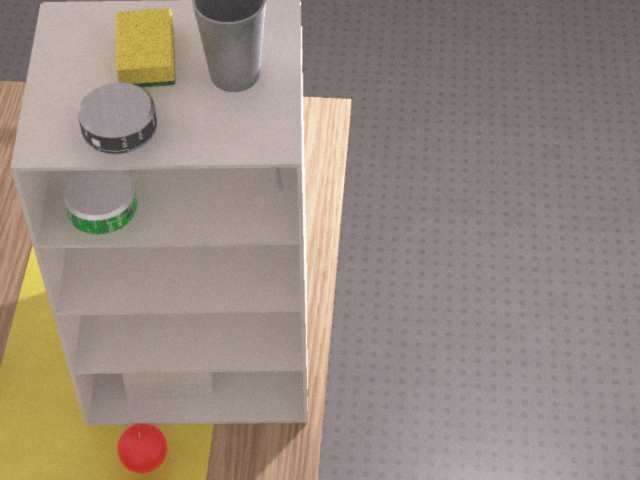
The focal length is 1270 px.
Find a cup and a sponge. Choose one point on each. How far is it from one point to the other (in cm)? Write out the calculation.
Cup: pixel (231, 40), depth ~ 139.7 cm
Sponge: pixel (145, 48), depth ~ 147.1 cm
Gap across the image ~ 10.4 cm
Depth gap = 147.1 - 139.7 = 7.4 cm
Distance = sqrt(gap across the image**2 + depth gap**2) = sqrt(10.4**2 + 7.4**2) = 12.8 cm
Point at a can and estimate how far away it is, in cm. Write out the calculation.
Position in the image: (100, 201)
Opposite edges: (64, 202), (136, 202)
Size in the image = 136 - 64 = 72 px
Actual size ~ 8.4 cm
Distance from the camera = focal length * actual size / size in the image = 1270 * 8.4 / 72 = 148.2 cm
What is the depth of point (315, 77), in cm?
331.1
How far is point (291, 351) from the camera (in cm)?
173.9
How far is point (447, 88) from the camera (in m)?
3.284
